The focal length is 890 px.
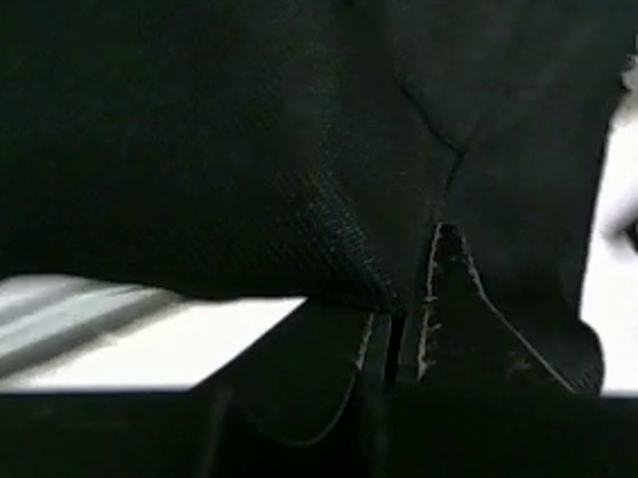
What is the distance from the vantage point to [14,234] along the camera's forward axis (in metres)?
0.223

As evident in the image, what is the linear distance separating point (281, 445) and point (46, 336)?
313mm

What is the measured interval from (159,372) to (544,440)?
357 millimetres

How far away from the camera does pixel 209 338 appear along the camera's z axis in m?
0.387

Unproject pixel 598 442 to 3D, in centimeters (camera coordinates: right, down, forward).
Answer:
(1.1, 0.8, 3.3)

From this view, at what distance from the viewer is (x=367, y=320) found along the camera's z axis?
0.331 feet

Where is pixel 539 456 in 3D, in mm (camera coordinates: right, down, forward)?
(8, 8, 33)

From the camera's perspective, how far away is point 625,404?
3.4 centimetres

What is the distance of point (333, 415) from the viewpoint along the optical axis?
7.4 cm

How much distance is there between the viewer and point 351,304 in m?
0.107

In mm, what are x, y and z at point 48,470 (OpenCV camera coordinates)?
(-10, 8, 36)

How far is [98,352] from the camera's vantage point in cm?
35.9

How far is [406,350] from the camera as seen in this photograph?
93mm

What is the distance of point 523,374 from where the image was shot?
0.277ft
